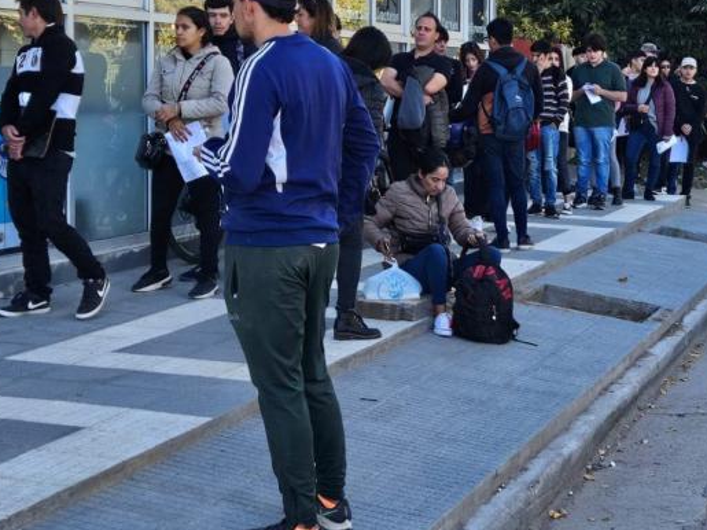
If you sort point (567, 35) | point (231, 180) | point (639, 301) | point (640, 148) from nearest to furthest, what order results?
point (231, 180) → point (639, 301) → point (640, 148) → point (567, 35)

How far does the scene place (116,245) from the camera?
1016cm

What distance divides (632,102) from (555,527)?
11.2 meters

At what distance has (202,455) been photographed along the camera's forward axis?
5.67 metres

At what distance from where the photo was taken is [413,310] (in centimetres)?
841

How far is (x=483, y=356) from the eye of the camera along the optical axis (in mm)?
7964

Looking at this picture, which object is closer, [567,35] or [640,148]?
[640,148]

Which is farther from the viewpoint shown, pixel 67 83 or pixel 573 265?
pixel 573 265

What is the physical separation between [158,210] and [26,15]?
165cm

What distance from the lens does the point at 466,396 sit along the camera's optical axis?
7003 mm

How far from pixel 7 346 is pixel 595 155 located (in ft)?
29.9

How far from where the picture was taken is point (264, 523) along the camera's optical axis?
4.86 m

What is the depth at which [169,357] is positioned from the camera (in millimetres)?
7210

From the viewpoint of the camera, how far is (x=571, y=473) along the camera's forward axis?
627cm

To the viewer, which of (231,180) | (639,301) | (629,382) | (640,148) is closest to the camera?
(231,180)

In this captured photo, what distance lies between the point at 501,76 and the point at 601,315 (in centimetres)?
218

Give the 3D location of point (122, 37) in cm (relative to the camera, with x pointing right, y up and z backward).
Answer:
(-172, 170, -1028)

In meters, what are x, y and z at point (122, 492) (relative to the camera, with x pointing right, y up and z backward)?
(-0.86, -0.85, -5.14)

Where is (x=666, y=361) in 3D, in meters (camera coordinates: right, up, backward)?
(2.01, -0.62, -8.66)

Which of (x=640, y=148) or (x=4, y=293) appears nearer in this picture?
(x=4, y=293)

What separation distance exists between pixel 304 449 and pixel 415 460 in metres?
1.37

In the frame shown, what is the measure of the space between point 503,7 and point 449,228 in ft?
51.4

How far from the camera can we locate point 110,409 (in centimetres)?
608
